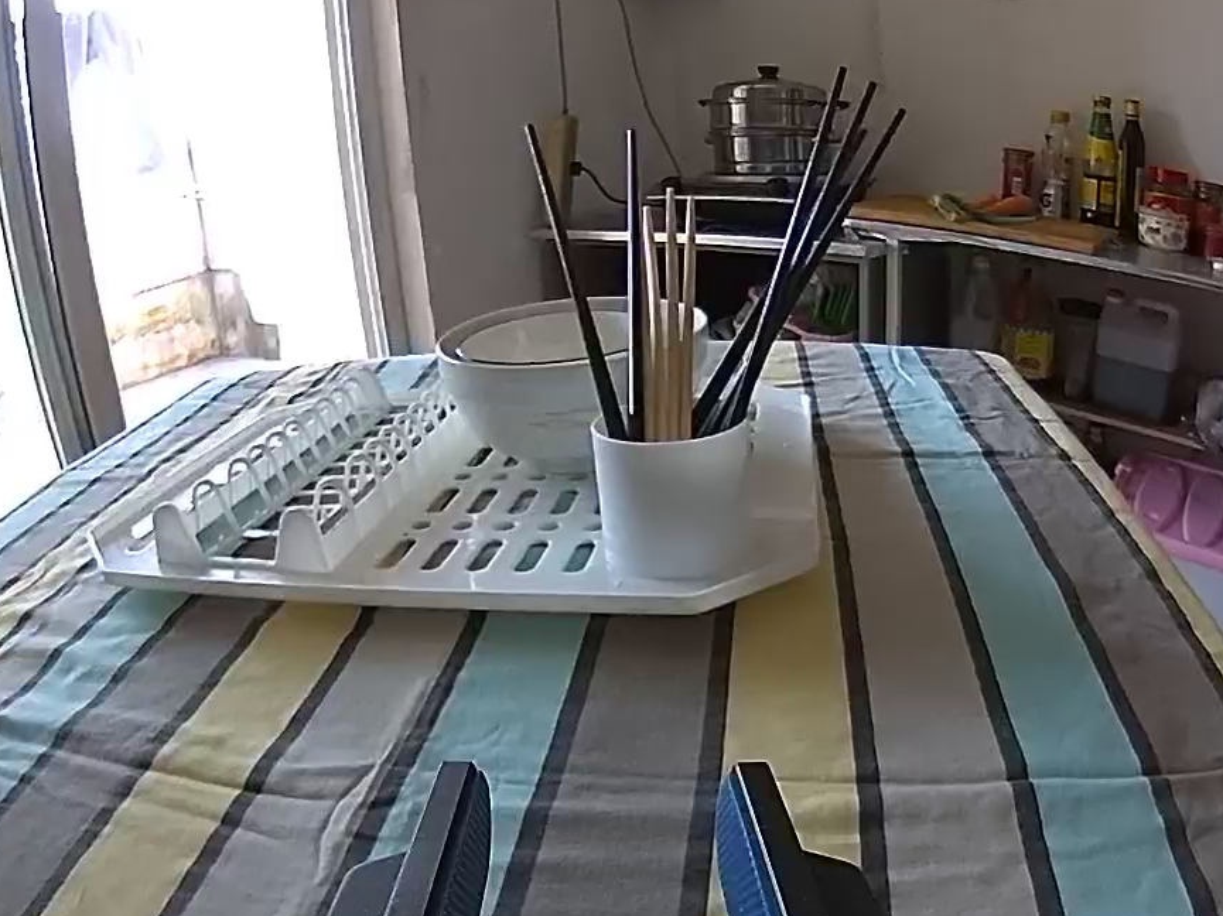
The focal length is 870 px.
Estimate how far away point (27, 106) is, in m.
0.974
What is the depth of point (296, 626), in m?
0.377
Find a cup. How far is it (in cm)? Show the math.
Pixel: (676, 519)
Endpoints: (598, 502), (745, 498)
Apparent size = sqrt((745 - 598)**2 + (502 - 498)**2) = 147 px
Actual size ~ 6.2 cm
Distance from the camera = focal length * actual size / apparent size = 870 * 6.2 / 147 = 36.7 cm
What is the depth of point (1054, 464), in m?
0.473
